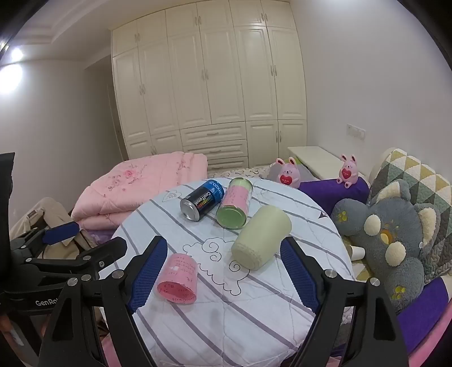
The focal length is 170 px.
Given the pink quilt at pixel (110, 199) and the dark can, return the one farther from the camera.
The pink quilt is farther.
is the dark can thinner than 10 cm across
Yes.
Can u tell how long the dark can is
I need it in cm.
It measures roughly 12.2 cm.
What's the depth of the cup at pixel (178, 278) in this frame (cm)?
About 21.2 cm from the camera.
